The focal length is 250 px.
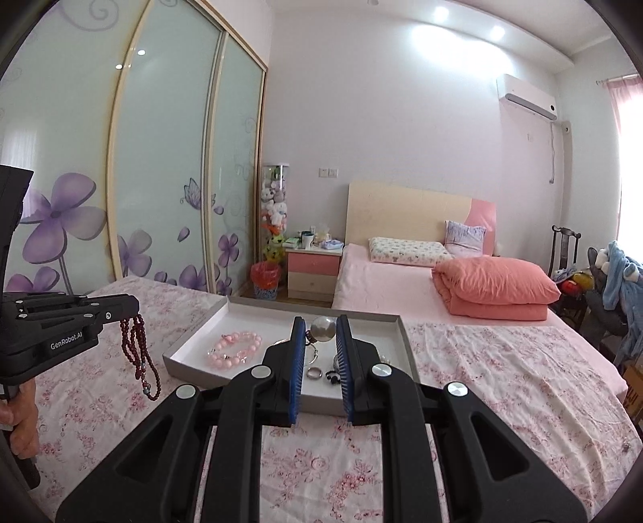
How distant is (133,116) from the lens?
0.75 metres

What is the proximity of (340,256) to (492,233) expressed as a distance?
150.0cm

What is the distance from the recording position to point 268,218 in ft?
7.05

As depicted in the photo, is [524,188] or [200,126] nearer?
[200,126]

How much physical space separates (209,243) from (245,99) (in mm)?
1276

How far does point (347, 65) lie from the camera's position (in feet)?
6.06

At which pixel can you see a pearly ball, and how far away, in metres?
[324,329], 0.122 metres

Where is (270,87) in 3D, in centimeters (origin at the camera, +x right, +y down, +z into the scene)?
(-50.7, -173.8, 200.0)

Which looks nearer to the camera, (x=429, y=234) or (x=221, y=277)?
(x=221, y=277)

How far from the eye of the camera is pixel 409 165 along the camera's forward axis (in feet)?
6.70

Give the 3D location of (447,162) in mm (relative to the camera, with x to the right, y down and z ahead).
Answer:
(1183, -921, 1968)

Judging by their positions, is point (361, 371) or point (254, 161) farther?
point (254, 161)

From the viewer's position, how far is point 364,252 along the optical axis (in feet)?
6.58

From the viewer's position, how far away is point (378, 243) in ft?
6.33

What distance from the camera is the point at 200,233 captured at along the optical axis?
1503 millimetres

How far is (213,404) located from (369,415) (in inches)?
1.89

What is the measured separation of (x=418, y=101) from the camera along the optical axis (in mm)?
1849

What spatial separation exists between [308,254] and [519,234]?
7.314ft
